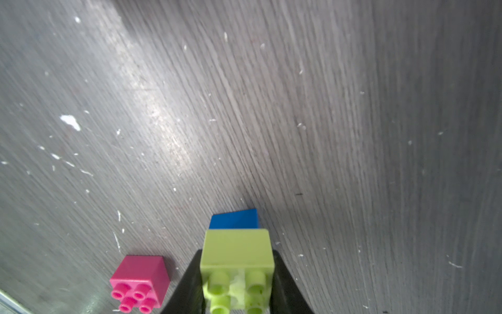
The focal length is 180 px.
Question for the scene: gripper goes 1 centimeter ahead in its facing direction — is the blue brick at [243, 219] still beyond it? yep
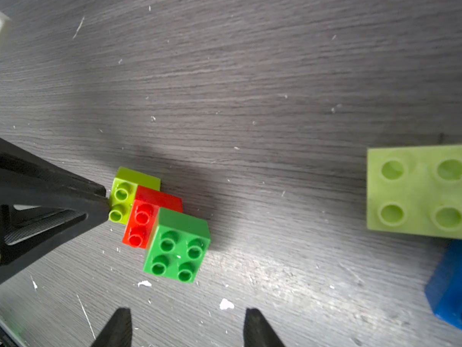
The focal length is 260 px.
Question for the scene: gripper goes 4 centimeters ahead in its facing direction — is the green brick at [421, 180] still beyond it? nope
